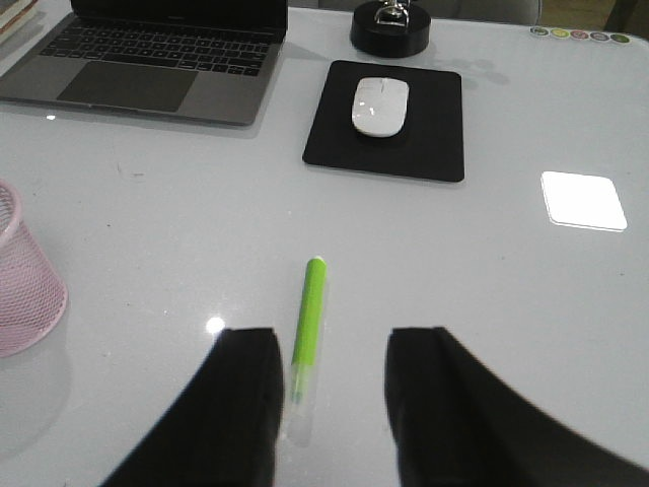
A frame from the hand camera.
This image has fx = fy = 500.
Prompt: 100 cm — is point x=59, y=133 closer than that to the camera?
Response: Yes

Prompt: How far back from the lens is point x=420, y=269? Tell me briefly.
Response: Maybe 42.3 cm.

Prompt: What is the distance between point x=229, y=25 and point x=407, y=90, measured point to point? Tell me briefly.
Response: Somewhere around 27.5 cm.

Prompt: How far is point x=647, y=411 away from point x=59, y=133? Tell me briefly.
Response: Looks like 58.1 cm.

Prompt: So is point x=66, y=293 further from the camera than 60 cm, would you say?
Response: No

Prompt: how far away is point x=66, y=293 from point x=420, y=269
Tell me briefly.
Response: I get 28.5 cm.

